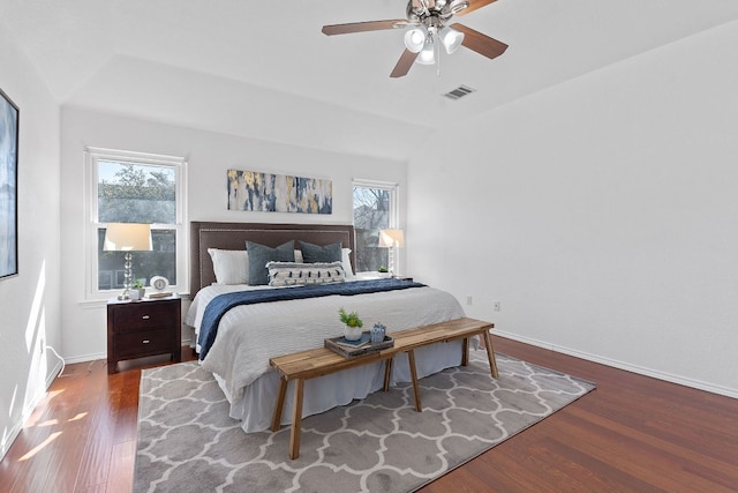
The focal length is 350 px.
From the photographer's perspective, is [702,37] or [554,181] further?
[554,181]

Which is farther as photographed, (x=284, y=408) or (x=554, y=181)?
(x=554, y=181)

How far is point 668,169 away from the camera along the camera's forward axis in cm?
302

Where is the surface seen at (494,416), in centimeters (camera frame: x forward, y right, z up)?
(240, 85, -115)

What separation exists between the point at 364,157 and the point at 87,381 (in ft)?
13.7

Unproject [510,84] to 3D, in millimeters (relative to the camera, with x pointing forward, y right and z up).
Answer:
(3729, 1488, 1700)

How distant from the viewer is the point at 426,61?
2.40 metres

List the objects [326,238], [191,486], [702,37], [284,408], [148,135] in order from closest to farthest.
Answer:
[191,486] → [284,408] → [702,37] → [148,135] → [326,238]

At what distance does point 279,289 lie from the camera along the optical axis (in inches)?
127

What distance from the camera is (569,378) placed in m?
3.06

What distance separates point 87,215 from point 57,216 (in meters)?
0.26

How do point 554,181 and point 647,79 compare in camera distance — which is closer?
point 647,79

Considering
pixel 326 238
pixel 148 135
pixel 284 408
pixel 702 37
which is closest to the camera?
pixel 284 408

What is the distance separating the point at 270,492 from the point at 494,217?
3750 mm

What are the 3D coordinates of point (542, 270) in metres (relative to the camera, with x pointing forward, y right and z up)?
(3.93, 1.93, -0.27)

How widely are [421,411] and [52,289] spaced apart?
327 centimetres

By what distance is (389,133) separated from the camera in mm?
5051

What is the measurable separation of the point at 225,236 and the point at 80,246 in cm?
134

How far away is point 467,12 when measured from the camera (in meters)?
2.00

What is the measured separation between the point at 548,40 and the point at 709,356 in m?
2.84

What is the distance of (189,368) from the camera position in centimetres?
326

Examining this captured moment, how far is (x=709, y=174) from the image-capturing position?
2.81 meters

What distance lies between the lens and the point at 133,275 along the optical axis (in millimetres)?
3768
